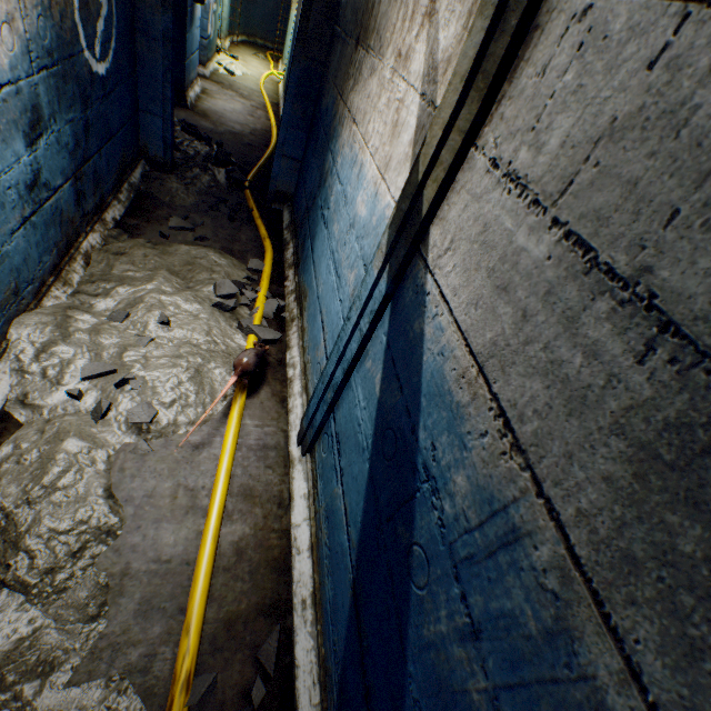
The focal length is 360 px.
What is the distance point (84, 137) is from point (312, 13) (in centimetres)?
238

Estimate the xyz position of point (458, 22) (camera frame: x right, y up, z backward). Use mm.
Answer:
(335, 1085, -1159)

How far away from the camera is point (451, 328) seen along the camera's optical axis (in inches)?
38.8

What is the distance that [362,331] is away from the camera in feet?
4.95

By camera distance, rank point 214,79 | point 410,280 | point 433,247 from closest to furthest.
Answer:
point 433,247, point 410,280, point 214,79

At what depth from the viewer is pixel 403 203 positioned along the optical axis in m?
1.24

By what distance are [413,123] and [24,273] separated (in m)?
2.30

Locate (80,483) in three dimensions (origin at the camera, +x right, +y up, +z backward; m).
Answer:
(-1.32, -0.62, -1.70)

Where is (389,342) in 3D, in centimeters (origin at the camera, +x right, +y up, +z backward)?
(13, 5, -134)

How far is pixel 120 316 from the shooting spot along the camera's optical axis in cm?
244

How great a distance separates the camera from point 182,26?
5285mm

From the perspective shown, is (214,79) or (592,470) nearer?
(592,470)

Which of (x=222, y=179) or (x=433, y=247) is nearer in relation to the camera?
(x=433, y=247)

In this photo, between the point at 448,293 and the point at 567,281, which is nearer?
the point at 567,281

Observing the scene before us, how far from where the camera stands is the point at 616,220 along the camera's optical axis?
1.95 ft

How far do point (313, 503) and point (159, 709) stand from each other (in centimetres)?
96

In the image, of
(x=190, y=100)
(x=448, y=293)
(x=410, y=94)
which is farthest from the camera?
(x=190, y=100)

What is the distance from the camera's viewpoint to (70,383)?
2031 mm

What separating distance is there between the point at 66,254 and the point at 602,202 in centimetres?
318

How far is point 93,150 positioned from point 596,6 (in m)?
3.36

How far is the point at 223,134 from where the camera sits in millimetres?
5723

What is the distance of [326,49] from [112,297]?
124 inches

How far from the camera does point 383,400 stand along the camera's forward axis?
1316 mm
